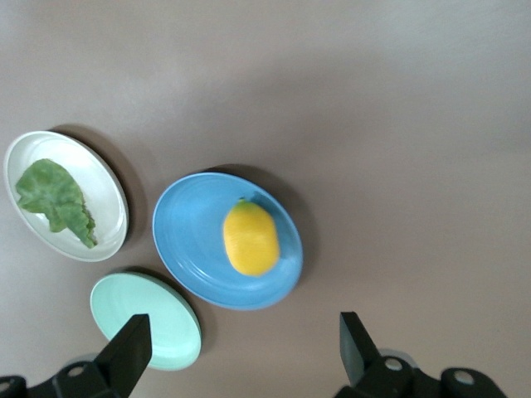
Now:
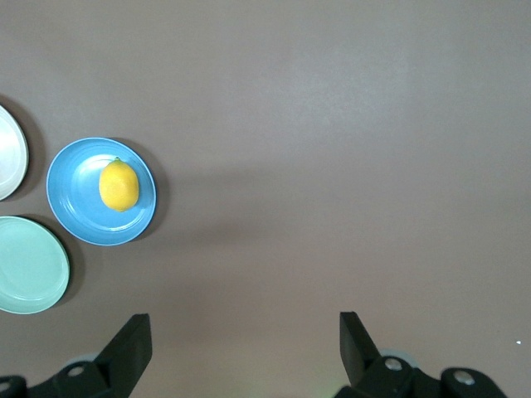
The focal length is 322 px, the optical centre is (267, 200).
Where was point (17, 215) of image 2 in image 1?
[128, 269]
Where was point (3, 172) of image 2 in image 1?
[105, 223]
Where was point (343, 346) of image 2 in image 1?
on the gripper
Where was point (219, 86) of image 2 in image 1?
[399, 50]
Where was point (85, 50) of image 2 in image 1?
[164, 36]
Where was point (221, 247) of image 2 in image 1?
[407, 307]
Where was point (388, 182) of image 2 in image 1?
out of view
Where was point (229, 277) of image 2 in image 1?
[419, 345]
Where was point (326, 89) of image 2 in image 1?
out of view
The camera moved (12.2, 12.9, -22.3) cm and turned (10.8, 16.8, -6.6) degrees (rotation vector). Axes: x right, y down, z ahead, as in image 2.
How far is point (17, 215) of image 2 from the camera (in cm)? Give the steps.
Match in image 1: (128, 269)
Lens distortion: small
Without the rotation = (128, 269) rotated by (-10.8, -16.8, 6.6) degrees = (-34, 331)
Parallax in y = 331 - 215 = 116 px
Pixels from centre = 331 - 200 = 131 px
Depth = (focal length × move down - pixels from centre × move ahead) / parallax = (322 × 12.9 - 131 × (-22.3)) / 116 = (4153.8 - (-2921.3)) / 116 = 7075.1 / 116 = 61.0 cm
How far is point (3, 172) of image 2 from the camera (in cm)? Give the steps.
Match in image 1: (105, 223)
Lens distortion: small
Without the rotation = (105, 223) rotated by (-10.8, -16.8, 6.6) degrees = (-53, 268)
Parallax in y = 268 - 172 = 96 px
Pixels from centre = 268 - 200 = 68 px
Depth = (focal length × move down - pixels from centre × move ahead) / parallax = (322 × 12.9 - 68 × (-22.3)) / 96 = (4153.8 - (-1516.4)) / 96 = 5670.2 / 96 = 59.1 cm
